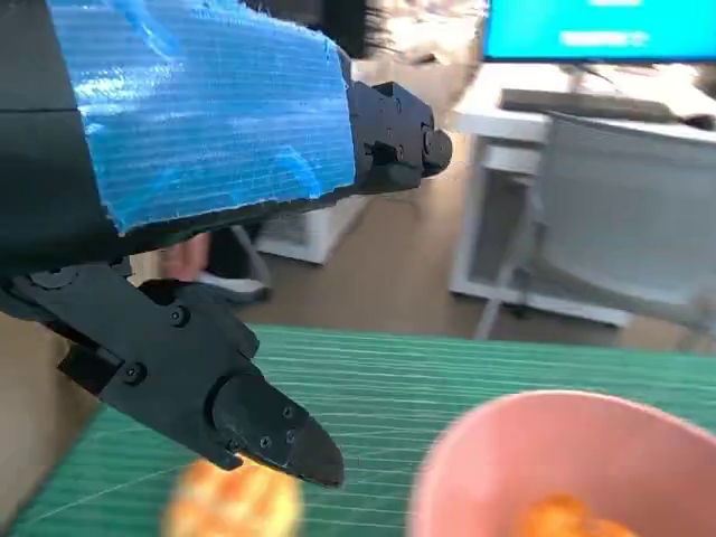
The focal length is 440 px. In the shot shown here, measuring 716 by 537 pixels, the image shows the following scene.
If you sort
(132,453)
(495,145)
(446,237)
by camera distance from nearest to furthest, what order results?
(132,453), (495,145), (446,237)

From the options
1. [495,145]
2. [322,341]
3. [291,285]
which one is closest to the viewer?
[322,341]

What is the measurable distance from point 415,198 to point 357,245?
71.9 centimetres

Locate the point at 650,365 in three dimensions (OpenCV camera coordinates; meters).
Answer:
(0.287, 0.092, 0.424)

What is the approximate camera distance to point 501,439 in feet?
0.831

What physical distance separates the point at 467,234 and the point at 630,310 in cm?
63.2

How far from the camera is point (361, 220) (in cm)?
236.4

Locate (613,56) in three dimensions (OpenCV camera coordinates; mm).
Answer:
(658, -550, 1111)

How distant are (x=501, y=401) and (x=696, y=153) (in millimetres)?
869

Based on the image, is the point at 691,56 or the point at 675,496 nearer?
the point at 675,496

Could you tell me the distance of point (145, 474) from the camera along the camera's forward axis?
0.302 m

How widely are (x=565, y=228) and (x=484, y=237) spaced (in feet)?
1.708

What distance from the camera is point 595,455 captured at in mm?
265

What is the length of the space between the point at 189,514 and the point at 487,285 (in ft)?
5.068

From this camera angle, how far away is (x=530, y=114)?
3.713 feet

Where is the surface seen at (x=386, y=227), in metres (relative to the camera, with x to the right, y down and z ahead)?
(0.157, -0.229, 2.306)

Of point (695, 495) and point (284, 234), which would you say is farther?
point (284, 234)

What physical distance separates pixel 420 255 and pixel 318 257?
1.581 ft

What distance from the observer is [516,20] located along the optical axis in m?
1.098

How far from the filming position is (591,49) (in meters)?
1.109

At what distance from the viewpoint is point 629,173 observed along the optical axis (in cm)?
90.7

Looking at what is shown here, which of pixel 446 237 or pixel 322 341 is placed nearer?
pixel 322 341

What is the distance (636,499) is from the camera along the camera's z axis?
0.260 metres
